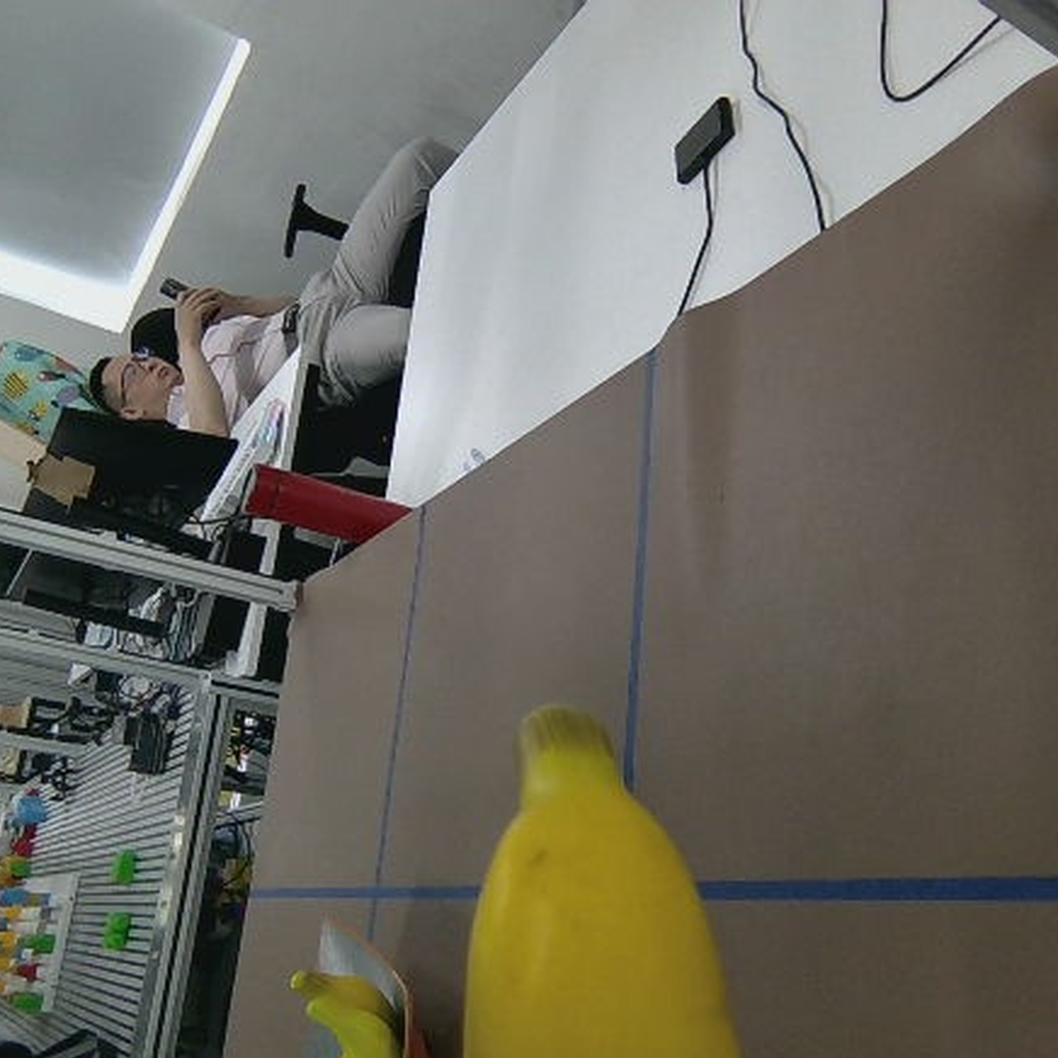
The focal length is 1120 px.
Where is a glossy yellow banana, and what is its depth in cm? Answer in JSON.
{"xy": [370, 1042], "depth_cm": 82.8}
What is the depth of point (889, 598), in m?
0.583
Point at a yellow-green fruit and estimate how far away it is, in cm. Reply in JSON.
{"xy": [600, 1044], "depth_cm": 13.2}
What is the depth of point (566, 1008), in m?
0.135
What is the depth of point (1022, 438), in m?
0.533
